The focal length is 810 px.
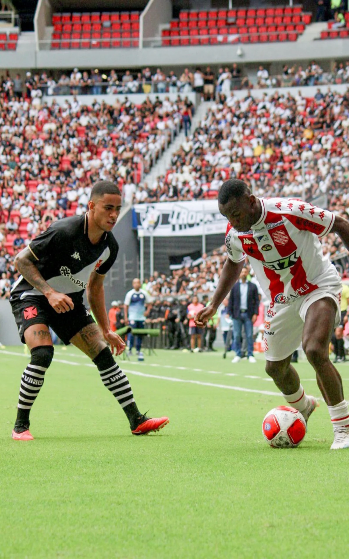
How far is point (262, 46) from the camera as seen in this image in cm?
4588

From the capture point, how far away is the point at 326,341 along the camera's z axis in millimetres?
5898

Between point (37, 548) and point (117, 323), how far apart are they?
24.4m

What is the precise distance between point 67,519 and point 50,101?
1770 inches

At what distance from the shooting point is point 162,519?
3572 mm

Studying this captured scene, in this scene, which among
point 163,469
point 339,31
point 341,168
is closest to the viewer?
point 163,469

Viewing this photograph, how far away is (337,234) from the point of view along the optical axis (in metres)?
6.09

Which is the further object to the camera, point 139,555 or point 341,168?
point 341,168

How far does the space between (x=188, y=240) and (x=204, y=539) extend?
29319 mm

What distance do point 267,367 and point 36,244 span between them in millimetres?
2146

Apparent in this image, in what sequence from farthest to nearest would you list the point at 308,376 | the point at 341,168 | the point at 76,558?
the point at 341,168 → the point at 308,376 → the point at 76,558

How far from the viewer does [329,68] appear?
46094mm

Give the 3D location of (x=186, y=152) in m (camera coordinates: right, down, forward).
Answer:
(0.56, -5.98, 38.19)

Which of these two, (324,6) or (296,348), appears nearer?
(296,348)

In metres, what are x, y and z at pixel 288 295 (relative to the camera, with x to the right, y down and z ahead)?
(0.89, 0.13, 6.28)

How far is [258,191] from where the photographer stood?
2462 cm

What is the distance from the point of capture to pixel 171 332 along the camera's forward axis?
28.7 metres

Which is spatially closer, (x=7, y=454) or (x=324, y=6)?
(x=7, y=454)

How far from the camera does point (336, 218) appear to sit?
6.05 meters

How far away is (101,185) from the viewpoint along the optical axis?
6.57 meters

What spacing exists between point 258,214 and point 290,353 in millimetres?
1156

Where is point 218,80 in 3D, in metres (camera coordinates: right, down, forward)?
(2.42, -10.98, 44.62)

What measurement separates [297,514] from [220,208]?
281cm
